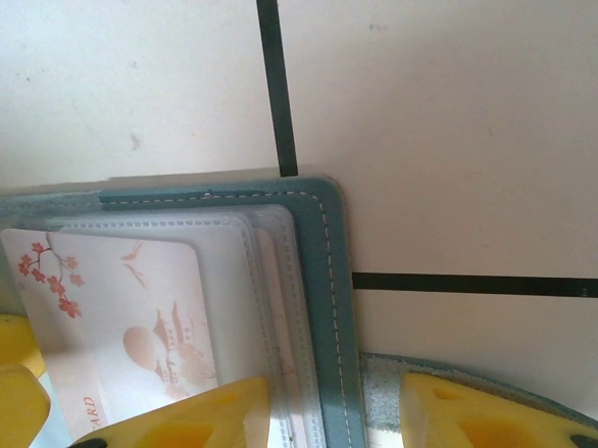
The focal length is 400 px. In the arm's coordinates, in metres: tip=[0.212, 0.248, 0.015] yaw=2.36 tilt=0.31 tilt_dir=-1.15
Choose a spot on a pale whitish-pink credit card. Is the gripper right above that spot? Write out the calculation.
Pale whitish-pink credit card: pixel (114, 305)
Spot straight below the gripper: (335, 397)
Error right in the image ~ -0.053 m
Error up in the image ~ 0.021 m
Image right, in the arm's axes = (cos(yaw), sin(yaw)) = (cos(2.36), sin(2.36)) = (-0.710, 0.704)
Image up, in the arm's axes = (-sin(yaw), cos(yaw)) = (-0.704, -0.710)
Move = error right * image right + error up * image up = -0.053 * (-0.710, 0.704) + 0.021 * (-0.704, -0.710) = (0.023, -0.052) m
Target = tip + move = (0.212, 0.248) + (0.023, -0.052) = (0.235, 0.196) m
Length of the move = sqrt(0.023**2 + (-0.052)**2) = 0.057 m
Lined up (within 0.02 m)? 0.057 >= 0.02, so no
